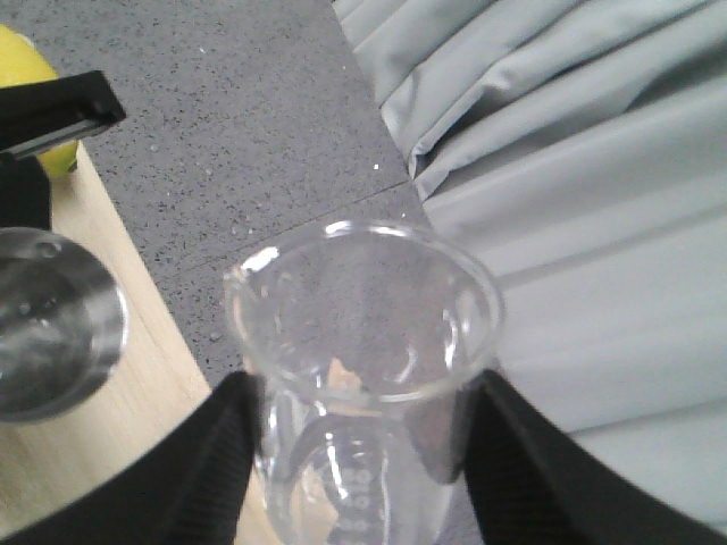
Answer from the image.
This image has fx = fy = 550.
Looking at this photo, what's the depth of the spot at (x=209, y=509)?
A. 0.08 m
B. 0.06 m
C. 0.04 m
A
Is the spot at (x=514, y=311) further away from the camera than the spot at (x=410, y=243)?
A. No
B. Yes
B
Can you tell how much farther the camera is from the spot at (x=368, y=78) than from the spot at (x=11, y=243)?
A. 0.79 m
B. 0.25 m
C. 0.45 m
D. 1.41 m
C
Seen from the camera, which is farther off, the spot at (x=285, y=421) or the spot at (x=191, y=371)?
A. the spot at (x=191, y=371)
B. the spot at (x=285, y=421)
A
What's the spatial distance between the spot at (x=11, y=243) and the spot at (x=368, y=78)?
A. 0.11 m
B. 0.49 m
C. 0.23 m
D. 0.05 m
B
